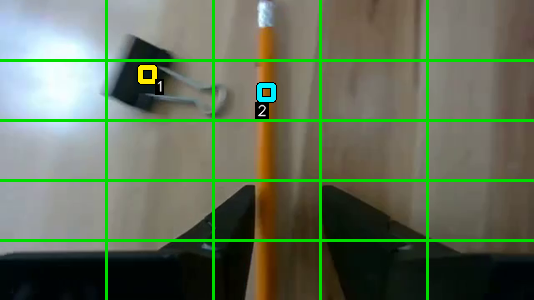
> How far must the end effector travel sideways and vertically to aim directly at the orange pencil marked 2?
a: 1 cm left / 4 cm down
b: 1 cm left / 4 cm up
b
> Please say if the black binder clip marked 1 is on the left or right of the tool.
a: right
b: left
b
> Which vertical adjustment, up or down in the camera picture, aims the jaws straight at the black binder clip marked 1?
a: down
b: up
b
